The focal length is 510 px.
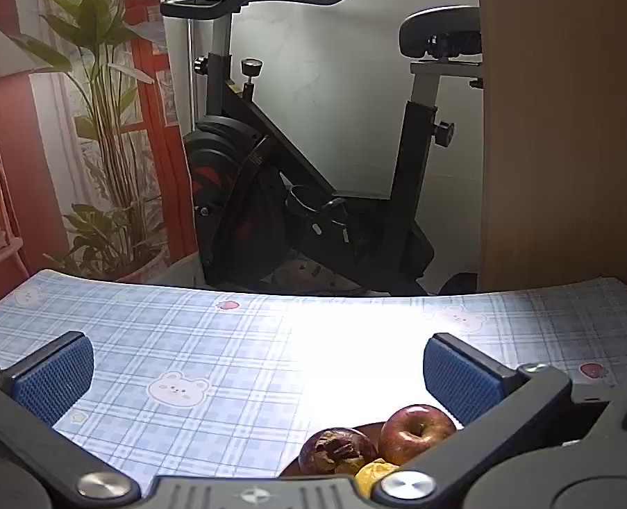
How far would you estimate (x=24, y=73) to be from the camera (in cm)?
88.9

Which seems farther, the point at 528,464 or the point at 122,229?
the point at 122,229

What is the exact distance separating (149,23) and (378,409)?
1.03m

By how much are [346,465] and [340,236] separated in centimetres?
86.6

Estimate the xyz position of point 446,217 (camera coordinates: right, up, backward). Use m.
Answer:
(0.326, 0.087, -1.250)

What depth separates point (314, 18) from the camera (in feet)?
4.28

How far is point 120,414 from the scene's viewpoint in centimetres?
45.9

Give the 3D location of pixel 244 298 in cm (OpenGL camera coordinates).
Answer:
(-8.7, -5.5, -65.6)

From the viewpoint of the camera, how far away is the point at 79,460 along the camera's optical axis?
6.2 centimetres

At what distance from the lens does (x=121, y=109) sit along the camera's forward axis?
1.10 meters

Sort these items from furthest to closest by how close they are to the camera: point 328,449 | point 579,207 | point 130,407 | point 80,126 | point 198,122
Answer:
point 198,122, point 80,126, point 579,207, point 130,407, point 328,449

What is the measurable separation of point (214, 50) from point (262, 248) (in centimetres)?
52.0

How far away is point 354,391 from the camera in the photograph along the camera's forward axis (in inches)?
18.86

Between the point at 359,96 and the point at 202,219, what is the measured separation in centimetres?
54.4

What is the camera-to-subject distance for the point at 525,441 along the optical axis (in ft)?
0.25

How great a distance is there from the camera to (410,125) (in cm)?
100.6

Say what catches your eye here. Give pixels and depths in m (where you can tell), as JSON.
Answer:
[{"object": "shallow brown bowl", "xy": [364, 428]}, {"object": "yellow citrus fruit", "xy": [371, 473]}, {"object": "glossy red apple", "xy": [416, 428], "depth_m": 0.352}]

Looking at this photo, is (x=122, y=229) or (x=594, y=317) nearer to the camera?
(x=594, y=317)
